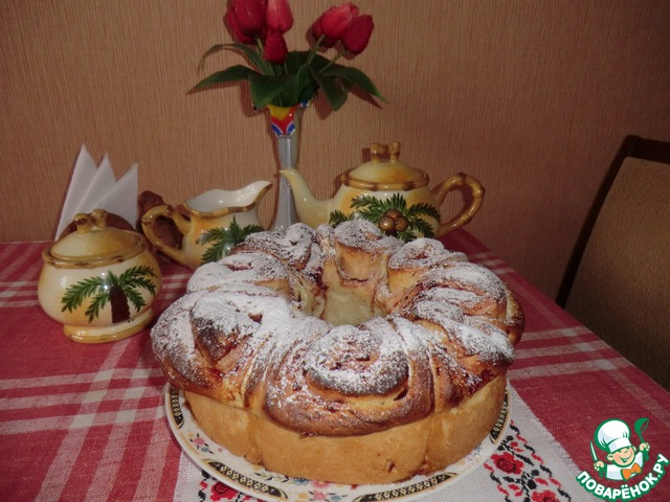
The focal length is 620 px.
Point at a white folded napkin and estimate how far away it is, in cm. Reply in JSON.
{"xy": [98, 190], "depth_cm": 71.6}
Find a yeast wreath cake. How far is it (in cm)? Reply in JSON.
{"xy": [343, 352], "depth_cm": 43.0}
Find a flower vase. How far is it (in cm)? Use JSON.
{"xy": [286, 159], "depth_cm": 75.1}
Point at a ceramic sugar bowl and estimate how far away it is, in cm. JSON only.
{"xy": [99, 281], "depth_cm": 57.1}
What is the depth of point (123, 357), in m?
0.581
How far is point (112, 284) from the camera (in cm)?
57.6
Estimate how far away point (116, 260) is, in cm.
57.5
